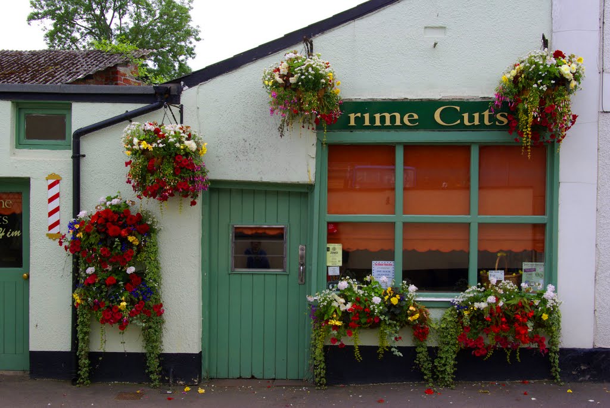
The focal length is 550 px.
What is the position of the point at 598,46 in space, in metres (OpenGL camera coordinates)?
(2.91, 1.56, -5.43)

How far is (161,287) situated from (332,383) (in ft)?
6.56

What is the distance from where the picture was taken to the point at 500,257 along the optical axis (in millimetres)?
5633

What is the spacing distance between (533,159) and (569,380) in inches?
88.8

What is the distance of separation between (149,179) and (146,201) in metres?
0.57

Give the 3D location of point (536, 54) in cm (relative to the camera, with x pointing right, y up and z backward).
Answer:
(216, 139, -511)

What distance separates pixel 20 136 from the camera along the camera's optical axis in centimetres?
570

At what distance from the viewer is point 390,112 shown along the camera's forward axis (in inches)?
216

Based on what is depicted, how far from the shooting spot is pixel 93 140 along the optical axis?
559cm

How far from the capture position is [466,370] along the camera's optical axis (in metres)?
5.58

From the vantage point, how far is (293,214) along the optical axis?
5.77 m

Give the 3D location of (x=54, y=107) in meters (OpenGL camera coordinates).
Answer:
(-2.59, 1.00, -5.67)

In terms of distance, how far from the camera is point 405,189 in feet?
18.6

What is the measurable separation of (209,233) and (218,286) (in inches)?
22.8

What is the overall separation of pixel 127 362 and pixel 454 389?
332cm

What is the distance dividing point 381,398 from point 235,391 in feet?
4.77

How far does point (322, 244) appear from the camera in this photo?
5609 mm

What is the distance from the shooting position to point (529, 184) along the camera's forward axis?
5609mm
